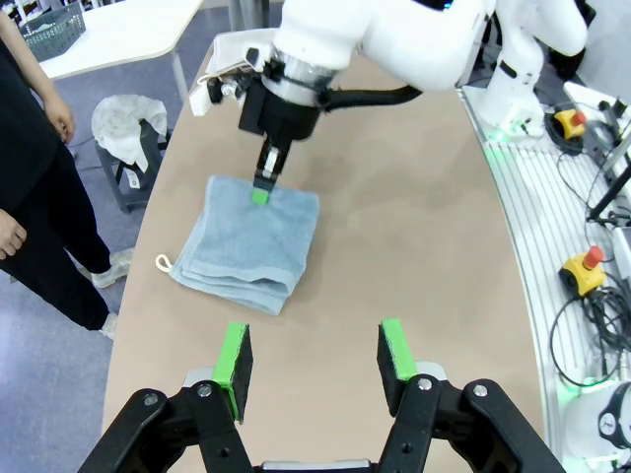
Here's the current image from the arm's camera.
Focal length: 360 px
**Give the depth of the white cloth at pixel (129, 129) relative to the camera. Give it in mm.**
1286 millimetres

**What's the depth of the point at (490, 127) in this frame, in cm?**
85.0 centimetres

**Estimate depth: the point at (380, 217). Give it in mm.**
544 millimetres

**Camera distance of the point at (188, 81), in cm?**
216.4 centimetres

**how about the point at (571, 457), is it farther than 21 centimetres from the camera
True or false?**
true

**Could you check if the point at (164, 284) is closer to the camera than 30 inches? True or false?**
true

